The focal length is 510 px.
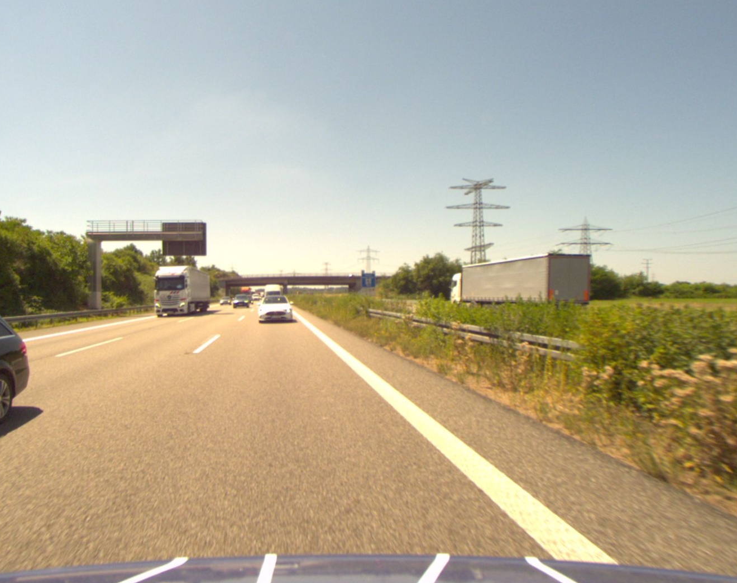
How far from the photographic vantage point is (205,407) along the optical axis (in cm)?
716

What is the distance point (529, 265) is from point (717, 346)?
3024 centimetres

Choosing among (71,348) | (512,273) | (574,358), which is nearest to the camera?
(574,358)

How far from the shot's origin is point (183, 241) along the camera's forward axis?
43.9 metres

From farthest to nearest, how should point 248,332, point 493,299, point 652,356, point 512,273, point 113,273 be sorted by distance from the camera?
1. point 113,273
2. point 493,299
3. point 512,273
4. point 248,332
5. point 652,356

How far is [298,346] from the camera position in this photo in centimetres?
1550

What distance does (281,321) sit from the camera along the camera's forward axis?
2892 centimetres

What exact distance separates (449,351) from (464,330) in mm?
622

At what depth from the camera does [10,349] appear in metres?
6.00

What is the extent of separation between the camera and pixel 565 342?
8.10m

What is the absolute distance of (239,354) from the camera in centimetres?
1354

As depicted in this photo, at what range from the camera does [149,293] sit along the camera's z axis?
6569cm

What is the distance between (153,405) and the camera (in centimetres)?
722

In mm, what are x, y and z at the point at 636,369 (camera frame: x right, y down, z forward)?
(2903, 877, 6400)

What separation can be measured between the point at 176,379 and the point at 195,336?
33.4ft

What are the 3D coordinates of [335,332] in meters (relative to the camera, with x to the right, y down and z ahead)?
(-1.48, 1.64, 20.24)

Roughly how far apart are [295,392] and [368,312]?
14727 millimetres

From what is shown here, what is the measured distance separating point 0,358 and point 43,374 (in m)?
5.05

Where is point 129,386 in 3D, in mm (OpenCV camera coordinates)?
(-4452, 1766, 8735)

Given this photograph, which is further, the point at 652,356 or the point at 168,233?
the point at 168,233

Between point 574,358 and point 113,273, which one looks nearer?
point 574,358

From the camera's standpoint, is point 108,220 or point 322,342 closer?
point 322,342

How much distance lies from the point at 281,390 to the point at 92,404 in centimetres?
307
